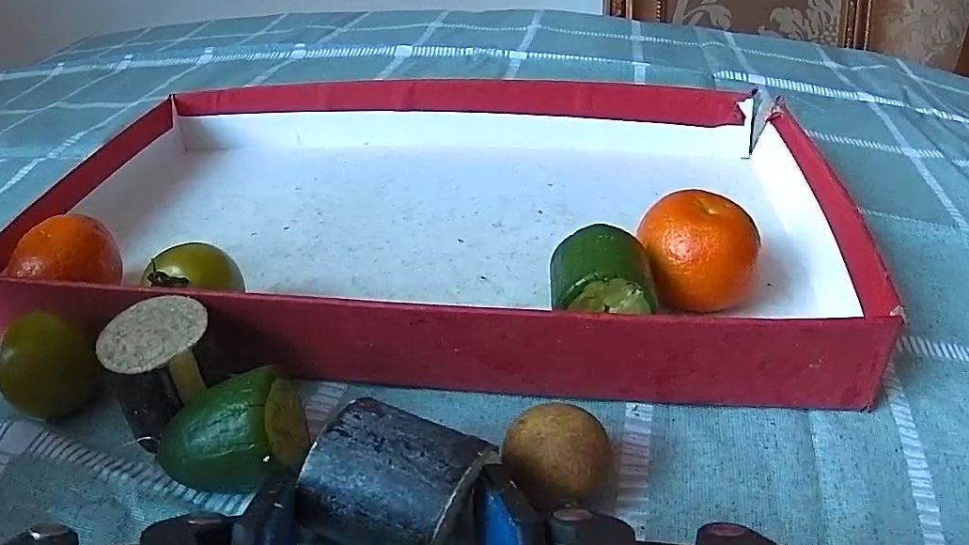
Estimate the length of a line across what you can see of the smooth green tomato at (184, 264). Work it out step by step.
Physical size ≈ 3.0 cm
Endpoints: (149, 262), (239, 268)
Size in the image = sqrt((239 - 149)^2 + (268 - 262)^2) = 90 px
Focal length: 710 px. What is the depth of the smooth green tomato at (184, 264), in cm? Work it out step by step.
Depth = focal length * physical size / size in the image = 710 * 3.0 / 90 = 23.7 cm
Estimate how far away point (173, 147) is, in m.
0.374
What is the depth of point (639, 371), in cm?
18.6
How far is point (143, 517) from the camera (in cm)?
17.5
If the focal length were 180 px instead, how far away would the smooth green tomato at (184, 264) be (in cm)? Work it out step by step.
Depth = focal length * physical size / size in the image = 180 * 3.0 / 90 = 6.0 cm
